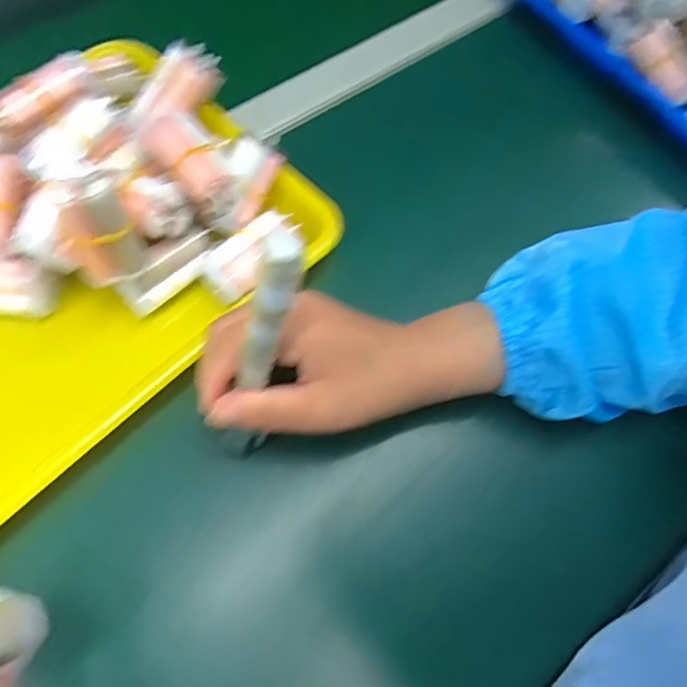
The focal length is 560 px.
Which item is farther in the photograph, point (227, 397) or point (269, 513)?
point (269, 513)

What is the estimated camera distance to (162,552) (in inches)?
14.96

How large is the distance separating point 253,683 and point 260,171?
0.335m

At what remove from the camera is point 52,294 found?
349 millimetres

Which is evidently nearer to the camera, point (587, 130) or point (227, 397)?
point (227, 397)

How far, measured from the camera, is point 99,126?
35.9cm

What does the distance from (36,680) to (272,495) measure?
0.171 m

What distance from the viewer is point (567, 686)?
0.905 feet

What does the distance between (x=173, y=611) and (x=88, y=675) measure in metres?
0.058

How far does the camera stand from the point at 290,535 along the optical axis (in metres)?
0.395

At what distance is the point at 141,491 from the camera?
0.380m

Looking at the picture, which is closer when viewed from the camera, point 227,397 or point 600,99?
point 227,397

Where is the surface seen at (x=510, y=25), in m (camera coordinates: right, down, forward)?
(0.153, -0.293, 0.517)

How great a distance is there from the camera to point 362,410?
301 millimetres

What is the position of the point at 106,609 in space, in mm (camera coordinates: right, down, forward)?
(-151, 169, 358)

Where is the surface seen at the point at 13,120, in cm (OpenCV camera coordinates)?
(-20.5, -13.9, 34.9)

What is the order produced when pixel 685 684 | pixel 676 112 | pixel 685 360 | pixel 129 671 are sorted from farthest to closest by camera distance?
pixel 676 112 > pixel 129 671 > pixel 685 360 > pixel 685 684

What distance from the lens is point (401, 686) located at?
36.6 centimetres

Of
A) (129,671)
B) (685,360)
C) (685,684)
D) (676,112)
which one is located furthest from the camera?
(676,112)

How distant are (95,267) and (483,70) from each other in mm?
384

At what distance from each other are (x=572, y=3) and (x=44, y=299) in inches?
21.89

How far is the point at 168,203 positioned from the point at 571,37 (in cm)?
38.7

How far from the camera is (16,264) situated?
0.337 meters
